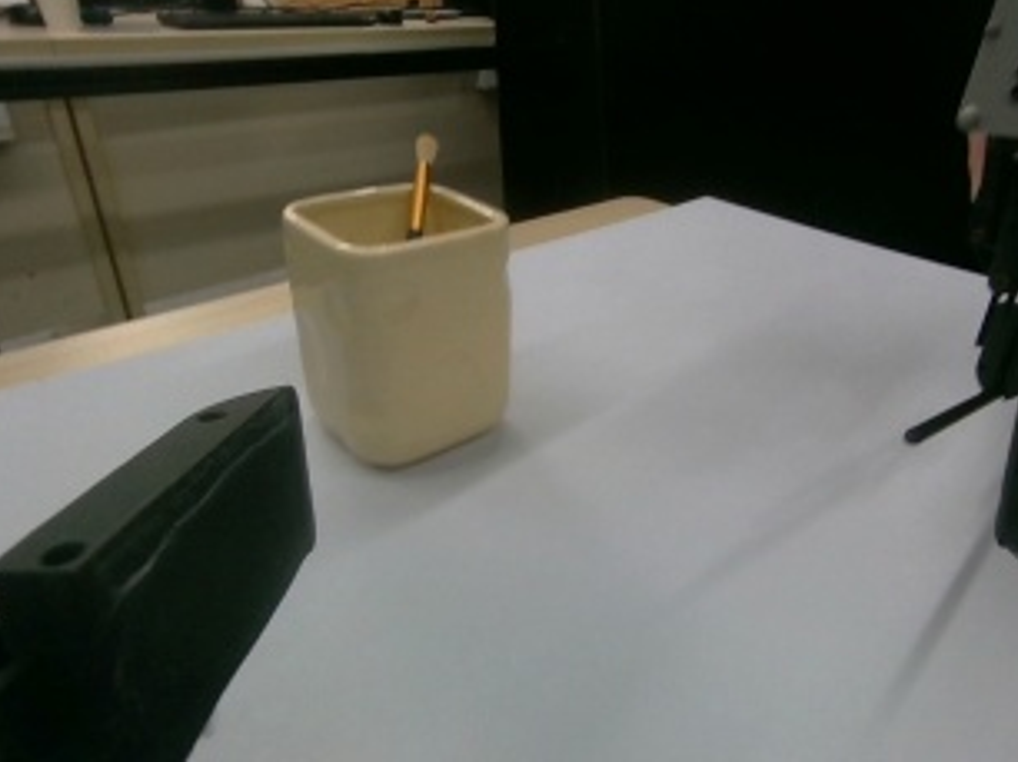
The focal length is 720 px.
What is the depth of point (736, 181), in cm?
134.1
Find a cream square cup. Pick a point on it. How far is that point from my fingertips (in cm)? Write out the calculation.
Where the fingertips would meet: at (644, 410), depth ~ 11.4 cm
Cream square cup: at (404, 307), depth ~ 29.6 cm
Ahead = object depth - fingertip depth = 29.6 - 11.4 = 18.2 cm
Right of the fingertips ~ -8.3 cm
Down from the fingertips ~ -3.0 cm
Straight-line distance = sqrt(ahead**2 + right**2 + down**2) = sqrt(18.2**2 + (-8.3)**2 + (-3.0)**2) = 20.2 cm
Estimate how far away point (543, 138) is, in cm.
155.1
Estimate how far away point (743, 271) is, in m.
0.588
